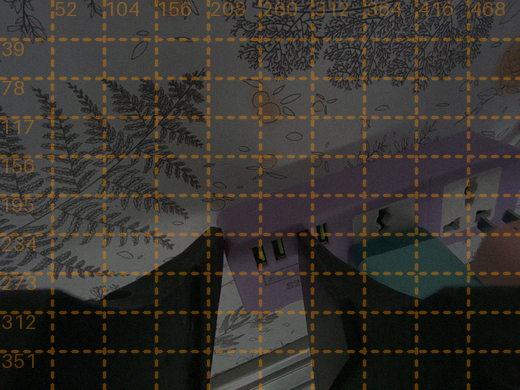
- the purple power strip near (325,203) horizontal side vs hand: right
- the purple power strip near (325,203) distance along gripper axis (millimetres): 13
